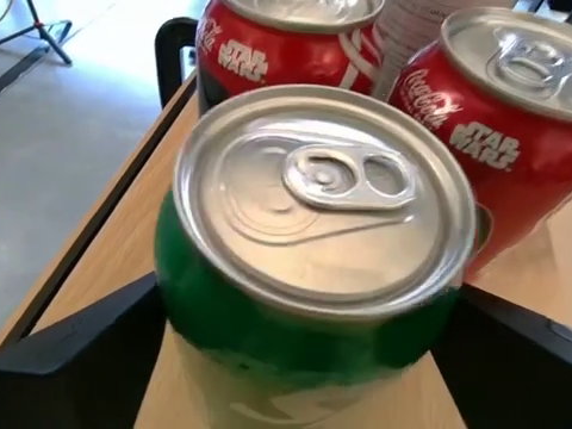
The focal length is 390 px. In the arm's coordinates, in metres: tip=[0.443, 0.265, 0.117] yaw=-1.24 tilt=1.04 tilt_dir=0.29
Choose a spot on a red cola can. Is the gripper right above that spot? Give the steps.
Red cola can: at (515, 87)
Where the gripper would land: (288, 285)
Offset right in the picture ~ 0.056 m
Offset up in the picture ~ 0.036 m
Picture right, in the arm's axes = (cos(yaw), sin(yaw)) = (cos(-1.24), sin(-1.24)) = (0.325, -0.946)
Picture up, in the arm's axes = (-sin(yaw), cos(yaw)) = (0.946, 0.325)
Move = offset right * picture right + offset up * picture up = 0.056 * (0.325, -0.946) + 0.036 * (0.946, 0.325) = (0.052, -0.041) m
Goal = tip + move = (0.443, 0.265) + (0.052, -0.041) = (0.495, 0.224) m
Length of the move = sqrt(0.052**2 + (-0.041)**2) = 0.066 m
Lined up (within 0.02 m)? 0.066 >= 0.02, so no
